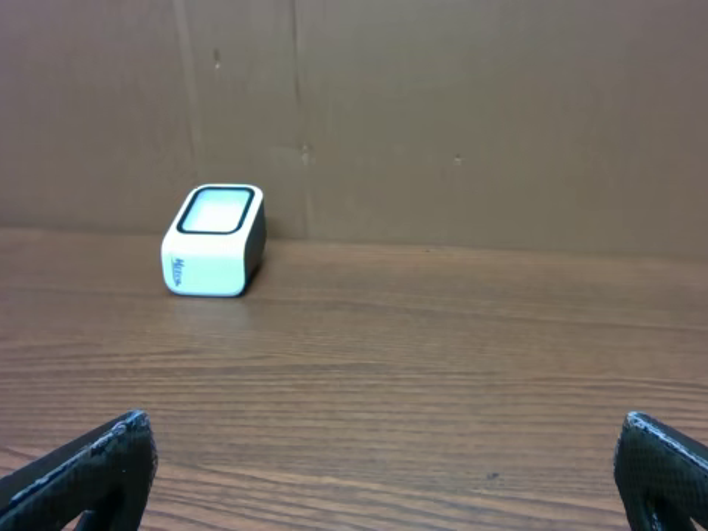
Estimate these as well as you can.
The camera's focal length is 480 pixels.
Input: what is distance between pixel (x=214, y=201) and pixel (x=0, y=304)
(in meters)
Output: 0.244
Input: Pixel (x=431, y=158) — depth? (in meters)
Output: 0.590
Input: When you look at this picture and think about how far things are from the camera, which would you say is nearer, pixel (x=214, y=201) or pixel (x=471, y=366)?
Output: pixel (x=471, y=366)
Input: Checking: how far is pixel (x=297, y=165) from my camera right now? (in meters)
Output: 0.624
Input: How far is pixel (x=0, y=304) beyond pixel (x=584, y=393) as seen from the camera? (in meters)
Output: 0.154
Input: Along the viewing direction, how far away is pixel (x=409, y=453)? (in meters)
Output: 0.321
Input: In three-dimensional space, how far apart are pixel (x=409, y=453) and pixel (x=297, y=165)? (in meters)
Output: 0.412
